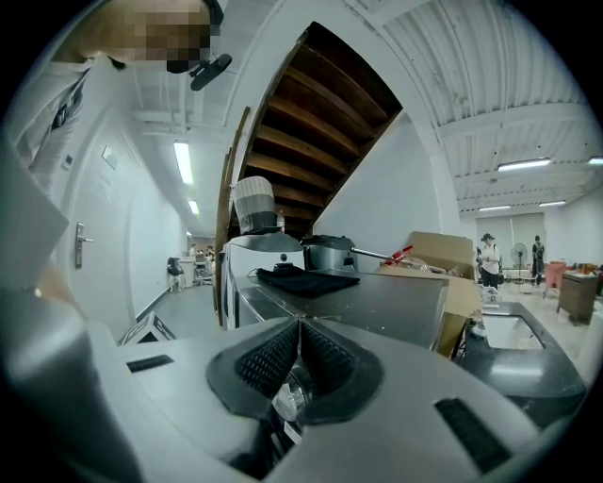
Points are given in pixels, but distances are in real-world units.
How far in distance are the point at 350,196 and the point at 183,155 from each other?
2307 mm

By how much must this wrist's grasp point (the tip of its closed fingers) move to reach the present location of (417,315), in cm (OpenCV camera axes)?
(18.7, 5.6, 6.3)

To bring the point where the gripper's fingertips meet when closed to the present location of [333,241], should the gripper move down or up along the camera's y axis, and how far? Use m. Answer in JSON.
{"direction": "up", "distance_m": 0.093}

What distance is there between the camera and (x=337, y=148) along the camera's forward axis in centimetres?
138.1

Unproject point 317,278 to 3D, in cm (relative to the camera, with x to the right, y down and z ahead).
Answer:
(5.8, 11.7, 48.7)

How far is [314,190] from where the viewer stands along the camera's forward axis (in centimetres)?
181.9

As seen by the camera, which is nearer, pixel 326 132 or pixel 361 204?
pixel 326 132

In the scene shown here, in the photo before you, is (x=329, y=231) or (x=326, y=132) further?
(x=329, y=231)

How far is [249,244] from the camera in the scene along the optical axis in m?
0.853

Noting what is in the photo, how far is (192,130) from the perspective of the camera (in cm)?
130.9

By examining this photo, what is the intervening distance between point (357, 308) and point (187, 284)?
14.155ft

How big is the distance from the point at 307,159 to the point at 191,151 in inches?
76.39

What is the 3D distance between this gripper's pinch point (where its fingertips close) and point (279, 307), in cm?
15.9

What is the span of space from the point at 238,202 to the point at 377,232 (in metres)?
1.445

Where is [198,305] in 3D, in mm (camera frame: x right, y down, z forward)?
(-1890, 1100, 2159)

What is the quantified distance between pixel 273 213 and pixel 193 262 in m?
3.666

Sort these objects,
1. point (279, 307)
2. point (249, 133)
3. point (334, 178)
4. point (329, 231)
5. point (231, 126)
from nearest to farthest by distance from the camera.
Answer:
point (279, 307) → point (249, 133) → point (231, 126) → point (334, 178) → point (329, 231)

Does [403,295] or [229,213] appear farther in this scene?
[229,213]

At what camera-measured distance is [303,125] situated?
1.074 m

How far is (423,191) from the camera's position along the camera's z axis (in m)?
1.092

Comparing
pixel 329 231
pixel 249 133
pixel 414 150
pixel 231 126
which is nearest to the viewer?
pixel 249 133

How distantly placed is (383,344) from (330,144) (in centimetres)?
171.7

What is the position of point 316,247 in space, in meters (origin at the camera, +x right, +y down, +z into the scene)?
(0.147, 0.025, 1.413)

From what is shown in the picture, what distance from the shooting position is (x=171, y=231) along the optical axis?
2.745 metres

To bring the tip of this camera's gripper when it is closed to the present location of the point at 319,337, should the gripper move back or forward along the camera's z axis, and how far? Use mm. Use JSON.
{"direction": "back", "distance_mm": 26}

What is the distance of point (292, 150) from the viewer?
1.226 metres

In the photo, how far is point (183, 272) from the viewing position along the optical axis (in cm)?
290.9
